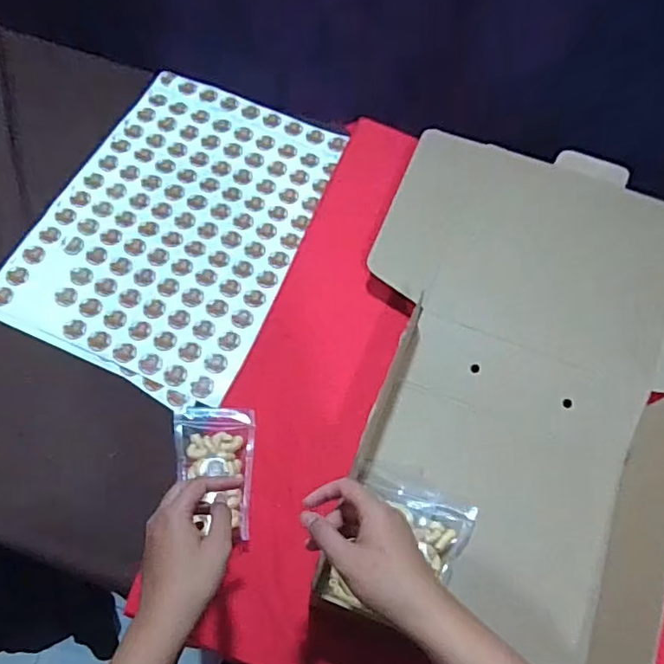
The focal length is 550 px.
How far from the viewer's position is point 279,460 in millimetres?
662

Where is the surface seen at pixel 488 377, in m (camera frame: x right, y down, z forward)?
(0.198, 0.067, 0.737)

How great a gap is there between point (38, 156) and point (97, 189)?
128 millimetres

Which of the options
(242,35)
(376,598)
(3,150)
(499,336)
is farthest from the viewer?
(242,35)

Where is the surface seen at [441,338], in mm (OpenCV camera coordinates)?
(140, 19, 755)

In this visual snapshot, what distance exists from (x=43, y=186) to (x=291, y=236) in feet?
1.292

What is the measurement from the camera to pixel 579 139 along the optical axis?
884 millimetres

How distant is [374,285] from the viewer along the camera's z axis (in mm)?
791

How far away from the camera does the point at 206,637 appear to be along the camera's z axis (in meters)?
0.536

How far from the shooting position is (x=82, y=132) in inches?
38.68

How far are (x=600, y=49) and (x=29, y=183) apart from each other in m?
0.814

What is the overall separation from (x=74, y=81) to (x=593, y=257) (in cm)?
90.2

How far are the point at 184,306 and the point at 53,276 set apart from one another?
7.53 inches

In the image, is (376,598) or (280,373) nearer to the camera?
(376,598)

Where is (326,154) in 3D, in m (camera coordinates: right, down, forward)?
(-0.017, -0.270, 0.965)

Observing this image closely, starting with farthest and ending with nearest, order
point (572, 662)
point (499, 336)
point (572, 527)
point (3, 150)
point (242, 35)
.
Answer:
1. point (242, 35)
2. point (3, 150)
3. point (499, 336)
4. point (572, 527)
5. point (572, 662)

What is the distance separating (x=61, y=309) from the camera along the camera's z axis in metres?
0.751

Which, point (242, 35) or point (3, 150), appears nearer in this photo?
point (3, 150)

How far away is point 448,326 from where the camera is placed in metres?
0.762

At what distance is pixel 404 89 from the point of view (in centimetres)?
89.5

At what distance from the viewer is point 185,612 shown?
1.238ft

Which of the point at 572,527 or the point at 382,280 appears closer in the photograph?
the point at 572,527

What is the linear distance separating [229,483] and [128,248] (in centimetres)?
47.8
